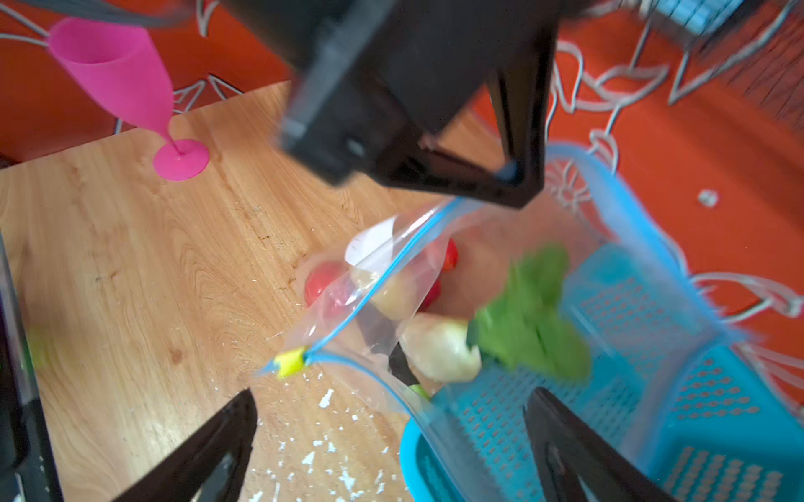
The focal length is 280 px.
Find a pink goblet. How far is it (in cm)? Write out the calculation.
Position in the image: (118, 74)
Edge pixels: (110, 114), (164, 65)
Apparent size = sqrt((164 - 110)**2 + (114 - 65)**2) = 73 px
Physical size ~ 8.1 cm
Depth = focal length * physical size / apparent size = 280 * 8.1 / 73 = 31.1 cm
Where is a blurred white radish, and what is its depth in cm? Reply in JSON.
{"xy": [438, 348], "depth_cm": 27.4}
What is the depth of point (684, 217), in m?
0.397
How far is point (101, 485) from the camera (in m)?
0.267
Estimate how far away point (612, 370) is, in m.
0.384
